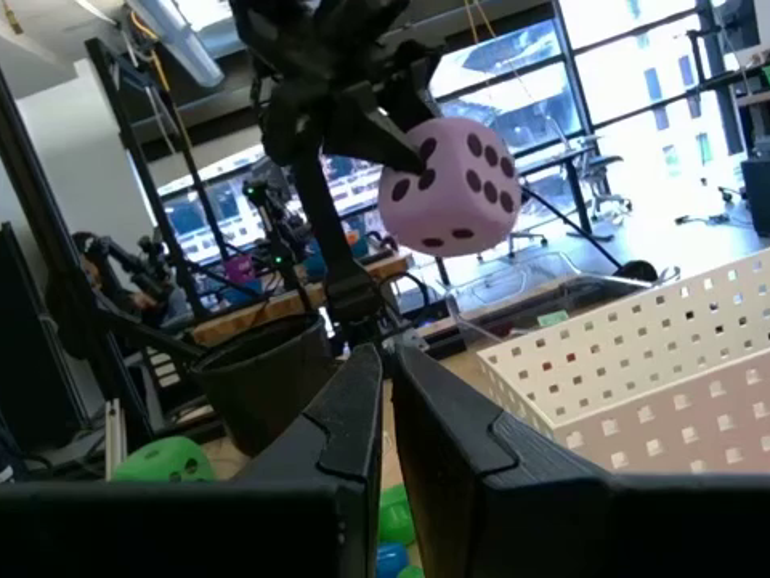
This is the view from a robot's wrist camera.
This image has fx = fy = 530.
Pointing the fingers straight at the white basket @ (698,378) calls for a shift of 17.3 cm to the right and 8.4 cm down.
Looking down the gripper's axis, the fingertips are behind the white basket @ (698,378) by 14.3 cm.
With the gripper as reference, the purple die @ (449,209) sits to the right.
